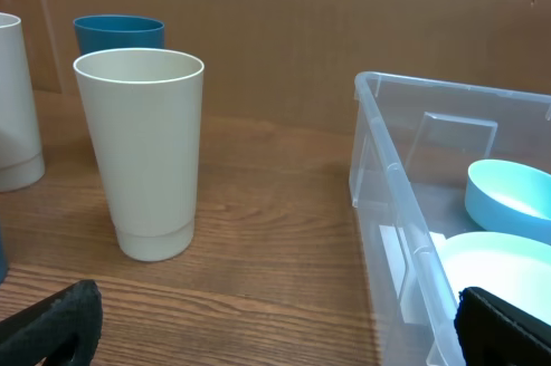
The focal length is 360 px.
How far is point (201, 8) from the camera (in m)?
0.539
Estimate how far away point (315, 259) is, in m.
0.346
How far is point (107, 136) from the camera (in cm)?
24.9
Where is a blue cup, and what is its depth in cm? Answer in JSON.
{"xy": [115, 36], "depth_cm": 34.5}
